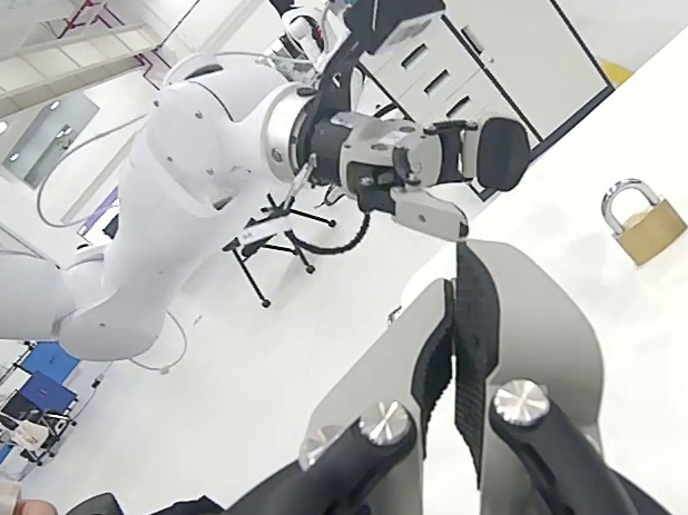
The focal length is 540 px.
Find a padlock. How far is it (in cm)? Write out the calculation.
Position in the image: (655, 228)
Edges: (615, 236), (661, 199)
Size in the image = √((661 - 615)² + (236 - 199)²) = 59 px
Real size ≈ 3.9 cm
Depth = focal length · real size / size in the image = 540 · 3.9 / 59 = 35.7 cm
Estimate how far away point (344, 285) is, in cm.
313.7
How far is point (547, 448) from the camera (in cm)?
7.9
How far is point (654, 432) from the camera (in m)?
0.287
